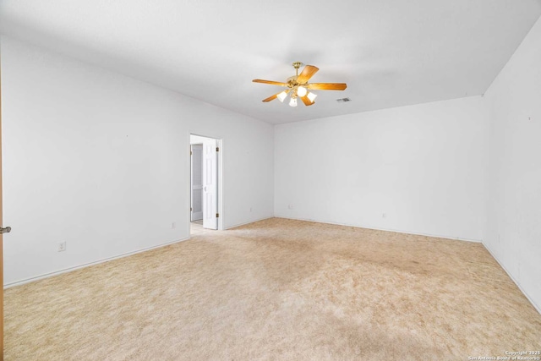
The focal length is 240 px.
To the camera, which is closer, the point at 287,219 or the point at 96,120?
the point at 96,120

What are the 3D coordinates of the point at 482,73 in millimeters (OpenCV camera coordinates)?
(3076, -1559, 3521)

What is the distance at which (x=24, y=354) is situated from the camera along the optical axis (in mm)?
1711

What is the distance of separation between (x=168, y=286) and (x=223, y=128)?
355 centimetres

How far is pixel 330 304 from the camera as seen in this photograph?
2.37 m

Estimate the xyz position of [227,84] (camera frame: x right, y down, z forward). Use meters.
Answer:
(-0.70, -1.57, 3.95)

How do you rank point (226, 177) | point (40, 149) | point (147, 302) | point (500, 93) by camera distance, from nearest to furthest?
point (147, 302)
point (40, 149)
point (500, 93)
point (226, 177)

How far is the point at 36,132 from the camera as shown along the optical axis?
9.32 ft

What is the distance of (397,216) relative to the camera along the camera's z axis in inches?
207

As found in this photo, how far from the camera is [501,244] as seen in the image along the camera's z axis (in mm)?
3355

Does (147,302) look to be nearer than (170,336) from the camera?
No

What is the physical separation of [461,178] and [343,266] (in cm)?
317

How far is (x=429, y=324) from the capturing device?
6.79ft

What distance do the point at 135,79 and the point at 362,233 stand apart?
5039 mm

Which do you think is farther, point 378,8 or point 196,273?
point 196,273

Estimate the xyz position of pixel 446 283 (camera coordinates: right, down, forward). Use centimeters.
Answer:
(205, 120, 282)

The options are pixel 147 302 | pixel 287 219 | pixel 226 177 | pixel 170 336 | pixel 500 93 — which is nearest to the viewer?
pixel 170 336

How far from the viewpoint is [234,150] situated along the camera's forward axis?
571 cm

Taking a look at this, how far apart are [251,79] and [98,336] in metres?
3.51

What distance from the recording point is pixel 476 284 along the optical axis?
2.80 m

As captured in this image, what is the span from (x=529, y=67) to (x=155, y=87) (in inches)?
193

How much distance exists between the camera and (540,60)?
2309mm

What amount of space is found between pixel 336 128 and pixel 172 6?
4597mm
